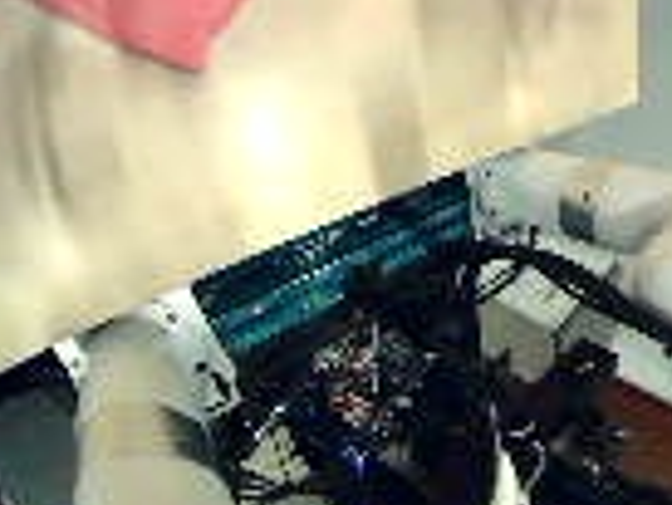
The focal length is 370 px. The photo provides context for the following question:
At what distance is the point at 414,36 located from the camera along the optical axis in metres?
0.287

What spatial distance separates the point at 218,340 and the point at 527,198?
0.353 meters

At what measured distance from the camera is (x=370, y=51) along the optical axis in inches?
10.98

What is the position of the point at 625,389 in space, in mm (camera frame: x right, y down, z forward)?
(1094, 616, 1159)

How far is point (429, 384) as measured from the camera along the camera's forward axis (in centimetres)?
60.6

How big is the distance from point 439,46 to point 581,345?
285mm

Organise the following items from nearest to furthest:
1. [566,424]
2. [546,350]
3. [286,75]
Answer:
1. [566,424]
2. [286,75]
3. [546,350]

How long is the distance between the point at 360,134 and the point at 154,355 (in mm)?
235

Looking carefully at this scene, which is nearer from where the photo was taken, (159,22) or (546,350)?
(159,22)

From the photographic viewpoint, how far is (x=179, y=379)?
275 millimetres

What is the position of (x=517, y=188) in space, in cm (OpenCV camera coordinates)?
(20.3, -7.0, 38.2)

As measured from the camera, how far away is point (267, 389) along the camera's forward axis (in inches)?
17.18

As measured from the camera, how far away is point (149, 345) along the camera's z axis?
281 millimetres

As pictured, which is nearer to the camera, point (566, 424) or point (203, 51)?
point (566, 424)

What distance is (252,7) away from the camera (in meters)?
0.233

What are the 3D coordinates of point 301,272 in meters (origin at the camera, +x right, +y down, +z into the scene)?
(-0.034, 0.020, 0.382)

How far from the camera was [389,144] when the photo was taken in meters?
0.319

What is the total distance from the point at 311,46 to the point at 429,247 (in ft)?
0.894

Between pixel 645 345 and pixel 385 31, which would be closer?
pixel 385 31

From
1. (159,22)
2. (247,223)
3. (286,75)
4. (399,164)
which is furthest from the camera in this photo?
(399,164)

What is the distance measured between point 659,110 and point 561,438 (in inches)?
43.77

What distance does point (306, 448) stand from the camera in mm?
570

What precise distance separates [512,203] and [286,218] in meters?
0.261
